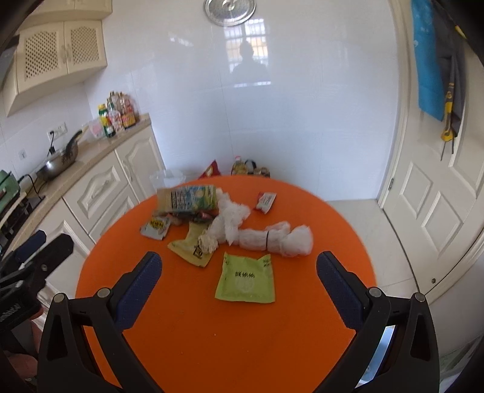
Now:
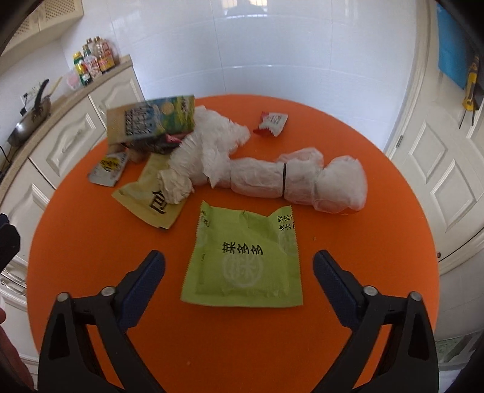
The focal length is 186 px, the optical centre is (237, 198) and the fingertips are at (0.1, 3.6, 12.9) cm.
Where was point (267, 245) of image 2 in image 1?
[257, 273]
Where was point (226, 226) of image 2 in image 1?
[237, 264]
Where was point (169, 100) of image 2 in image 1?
[200, 188]
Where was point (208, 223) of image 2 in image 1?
[228, 262]
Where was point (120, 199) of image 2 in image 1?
[173, 250]
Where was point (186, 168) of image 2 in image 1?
[215, 234]
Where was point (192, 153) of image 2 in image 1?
[218, 226]
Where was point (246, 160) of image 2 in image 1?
[247, 230]
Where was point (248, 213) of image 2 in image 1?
[247, 258]
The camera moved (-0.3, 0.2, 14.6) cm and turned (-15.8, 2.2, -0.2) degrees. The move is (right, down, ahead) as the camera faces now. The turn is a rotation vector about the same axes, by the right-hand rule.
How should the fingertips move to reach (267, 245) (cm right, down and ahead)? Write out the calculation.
In image 1: (257, 273)
Lens distortion: too large to triangulate
Estimated depth ≈ 12.8 cm
Right of the camera = (x - centre x) × depth / focal length = (267 - 237) × 12.8 / 186 = 2.1 cm
Down from the camera = (y - centre y) × depth / focal length = (245 - 198) × 12.8 / 186 = 3.2 cm
Offset = (right, down, depth) - fingertips = (2.1, 3.2, 12.8) - (0.1, 3.6, 12.9) = (2.0, -0.4, -0.1) cm
Is that point where the fingertips would close? yes
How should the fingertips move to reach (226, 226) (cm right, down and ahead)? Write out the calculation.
In image 1: (237, 264)
Lens distortion: too large to triangulate
Estimated depth ≈ 13.7 cm
Right of the camera = (x - centre x) × depth / focal length = (226 - 237) × 13.7 / 186 = -0.8 cm
Down from the camera = (y - centre y) × depth / focal length = (226 - 198) × 13.7 / 186 = 2.1 cm
Offset = (right, down, depth) - fingertips = (-0.8, 2.1, 13.7) - (0.1, 3.6, 12.9) = (-0.9, -1.5, 0.8) cm
Is that point where the fingertips would close? maybe
